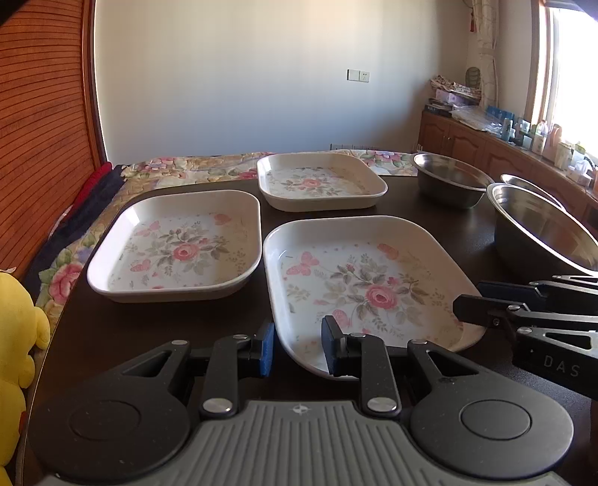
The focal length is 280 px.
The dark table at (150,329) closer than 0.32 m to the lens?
Yes

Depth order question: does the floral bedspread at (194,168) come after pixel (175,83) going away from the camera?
No

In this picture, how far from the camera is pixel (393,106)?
Around 1837 mm

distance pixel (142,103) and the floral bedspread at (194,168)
Around 1041 mm

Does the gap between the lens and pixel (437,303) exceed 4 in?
Yes

